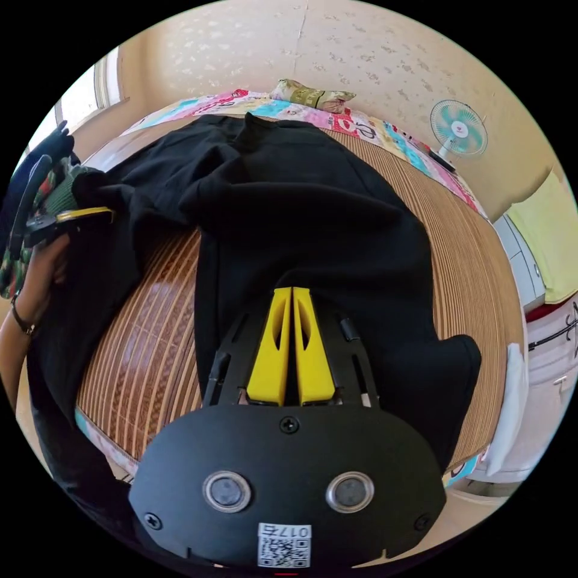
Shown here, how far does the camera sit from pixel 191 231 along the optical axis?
18.3cm

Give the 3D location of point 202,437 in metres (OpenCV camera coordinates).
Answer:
(-0.028, 0.045, 0.038)

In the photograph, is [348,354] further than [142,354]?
No

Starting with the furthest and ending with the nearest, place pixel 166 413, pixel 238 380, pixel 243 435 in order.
pixel 166 413 → pixel 238 380 → pixel 243 435

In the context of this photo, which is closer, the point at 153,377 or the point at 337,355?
the point at 337,355

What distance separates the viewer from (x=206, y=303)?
14.6cm

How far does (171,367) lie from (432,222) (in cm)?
51.9

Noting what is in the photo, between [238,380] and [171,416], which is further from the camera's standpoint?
[171,416]

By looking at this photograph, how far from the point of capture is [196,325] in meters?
0.14

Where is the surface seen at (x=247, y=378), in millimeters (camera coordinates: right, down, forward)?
(-18, 34, 64)

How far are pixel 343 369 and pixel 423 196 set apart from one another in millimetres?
524

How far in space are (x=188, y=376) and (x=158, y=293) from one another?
0.09 meters

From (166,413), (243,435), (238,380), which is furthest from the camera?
(166,413)

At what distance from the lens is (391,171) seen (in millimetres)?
342

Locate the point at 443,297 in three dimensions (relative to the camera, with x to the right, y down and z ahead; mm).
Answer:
(245, 3, 207)

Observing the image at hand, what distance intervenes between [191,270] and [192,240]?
43 mm

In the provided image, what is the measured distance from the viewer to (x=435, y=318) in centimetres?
19.0

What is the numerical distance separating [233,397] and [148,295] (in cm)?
16.4

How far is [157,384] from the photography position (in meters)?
0.12

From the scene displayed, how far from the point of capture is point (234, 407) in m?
0.05

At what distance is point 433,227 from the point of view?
0.28 m

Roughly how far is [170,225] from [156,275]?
0.237 feet

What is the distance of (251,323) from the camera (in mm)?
91
